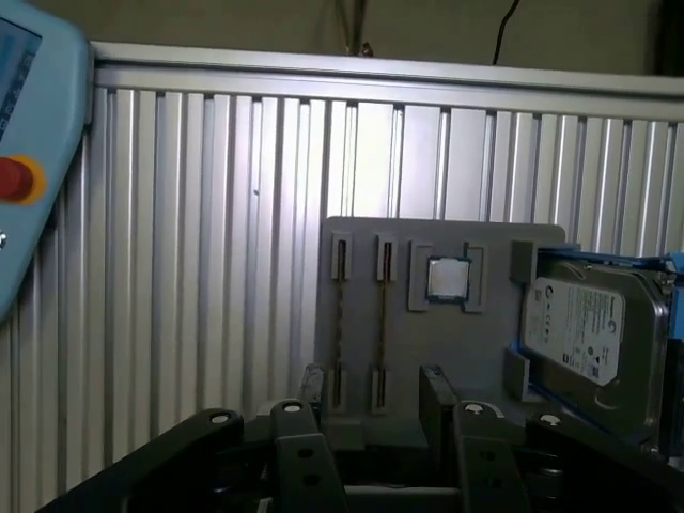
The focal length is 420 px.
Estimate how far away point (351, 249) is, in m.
0.33
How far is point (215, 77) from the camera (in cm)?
34.4
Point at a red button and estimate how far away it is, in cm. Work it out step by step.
Pixel: (15, 175)
Edges: (16, 161), (16, 200)
Apparent size = 200 − 161 = 39 px
Physical size ≈ 2.8 cm
Distance from the camera = focal length × physical size ÷ apparent size = 420 × 2.8 ÷ 39 = 30.2 cm
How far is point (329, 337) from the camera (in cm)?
35.7
